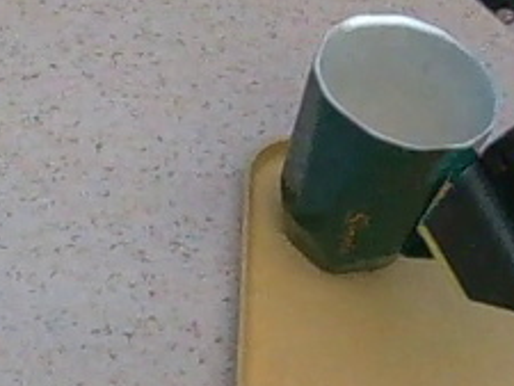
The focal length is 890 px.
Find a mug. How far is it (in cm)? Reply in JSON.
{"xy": [387, 149], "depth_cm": 35.9}
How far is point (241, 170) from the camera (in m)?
0.485
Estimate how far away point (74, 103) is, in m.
0.484
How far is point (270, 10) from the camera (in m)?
0.575
